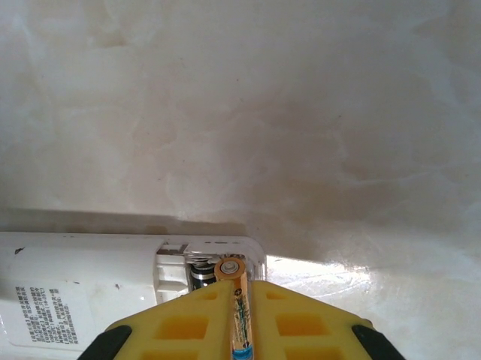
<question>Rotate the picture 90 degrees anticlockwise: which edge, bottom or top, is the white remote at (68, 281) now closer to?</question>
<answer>Bottom.</answer>
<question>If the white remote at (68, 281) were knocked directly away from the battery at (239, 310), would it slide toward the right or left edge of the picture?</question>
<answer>Left.</answer>
